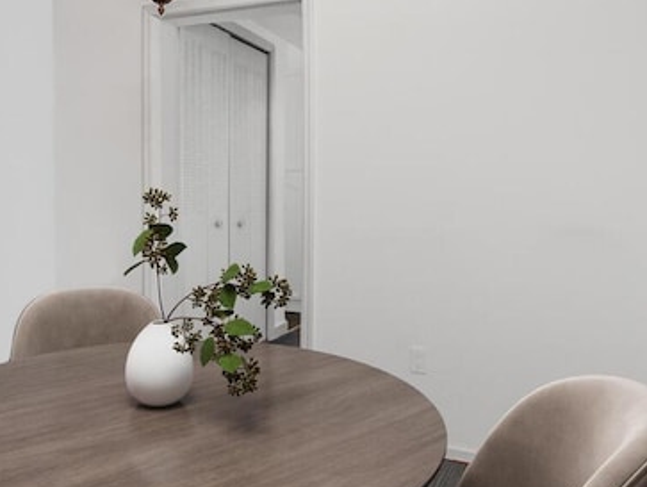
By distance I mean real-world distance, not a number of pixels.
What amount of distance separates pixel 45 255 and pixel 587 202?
2923 millimetres

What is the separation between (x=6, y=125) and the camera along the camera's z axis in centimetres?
342

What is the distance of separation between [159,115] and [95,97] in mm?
451

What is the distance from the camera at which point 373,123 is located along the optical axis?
298cm

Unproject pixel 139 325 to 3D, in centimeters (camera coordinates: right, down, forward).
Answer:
(-65, 28, 224)

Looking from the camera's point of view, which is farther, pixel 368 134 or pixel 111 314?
pixel 368 134

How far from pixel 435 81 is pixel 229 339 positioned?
74.0 inches

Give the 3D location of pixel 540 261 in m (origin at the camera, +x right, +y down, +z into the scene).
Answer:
(0.90, 0.07, 2.77)

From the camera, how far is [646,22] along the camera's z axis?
2557 mm

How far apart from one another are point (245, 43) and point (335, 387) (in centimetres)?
352

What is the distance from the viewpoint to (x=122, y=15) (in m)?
3.46

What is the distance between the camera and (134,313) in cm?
226

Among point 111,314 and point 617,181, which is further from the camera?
point 617,181

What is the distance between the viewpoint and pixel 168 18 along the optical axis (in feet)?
11.2

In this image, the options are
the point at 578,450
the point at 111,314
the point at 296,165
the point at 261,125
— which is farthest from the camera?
the point at 296,165

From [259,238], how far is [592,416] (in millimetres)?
3792

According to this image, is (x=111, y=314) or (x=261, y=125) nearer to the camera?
(x=111, y=314)

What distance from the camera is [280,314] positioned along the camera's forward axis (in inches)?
205

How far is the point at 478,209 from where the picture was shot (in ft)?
9.34

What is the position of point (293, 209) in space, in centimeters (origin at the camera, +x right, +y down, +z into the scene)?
(-28, -31, 579)

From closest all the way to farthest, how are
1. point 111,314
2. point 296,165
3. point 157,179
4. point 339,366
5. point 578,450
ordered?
1. point 578,450
2. point 339,366
3. point 111,314
4. point 157,179
5. point 296,165

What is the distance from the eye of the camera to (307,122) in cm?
308

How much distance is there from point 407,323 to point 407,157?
2.47ft
